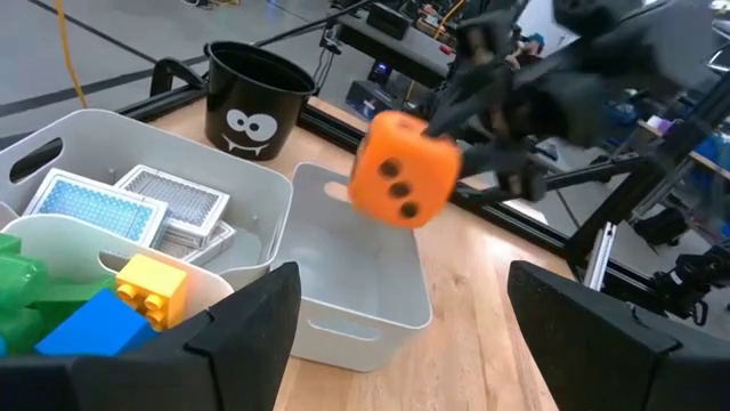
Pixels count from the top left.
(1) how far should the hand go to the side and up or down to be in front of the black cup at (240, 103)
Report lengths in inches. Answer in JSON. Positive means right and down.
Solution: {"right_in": -6.8, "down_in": -0.9}
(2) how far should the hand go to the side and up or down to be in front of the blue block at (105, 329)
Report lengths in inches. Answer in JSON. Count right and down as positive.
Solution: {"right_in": -5.8, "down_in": 2.7}
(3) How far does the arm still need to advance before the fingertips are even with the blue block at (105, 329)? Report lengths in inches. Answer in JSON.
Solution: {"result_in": 2.4}
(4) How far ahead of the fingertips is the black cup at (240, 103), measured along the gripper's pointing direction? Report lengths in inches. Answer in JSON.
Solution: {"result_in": 15.0}
